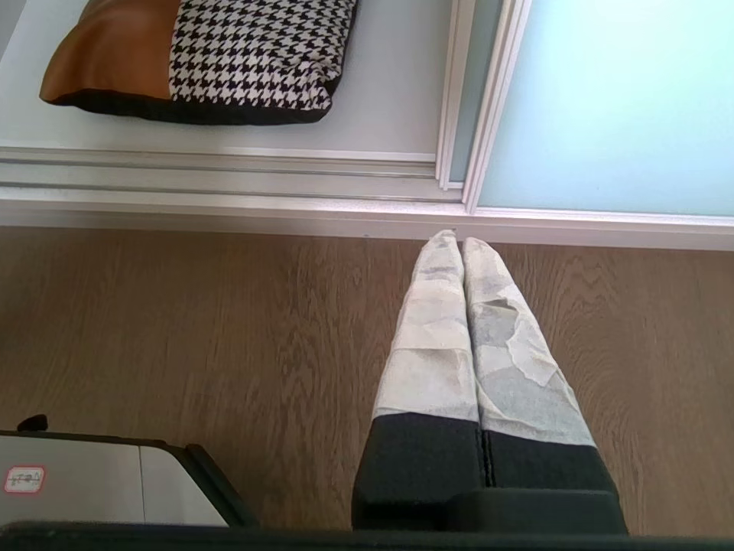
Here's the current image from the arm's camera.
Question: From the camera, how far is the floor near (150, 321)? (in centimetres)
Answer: 77.3 cm

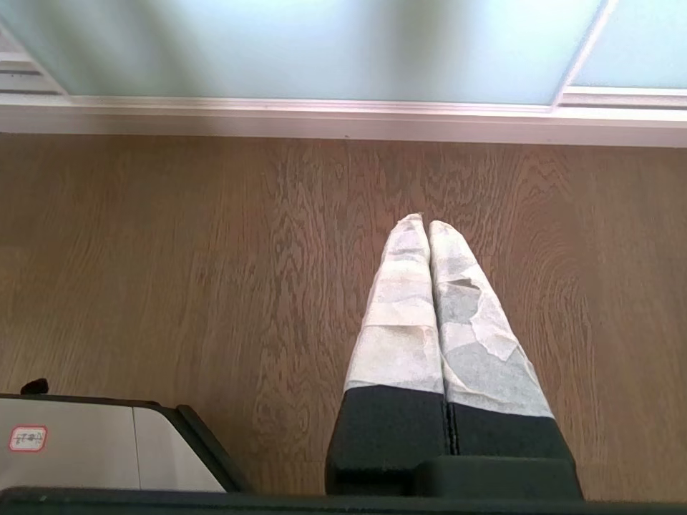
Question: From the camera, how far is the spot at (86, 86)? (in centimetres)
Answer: 78.6 cm

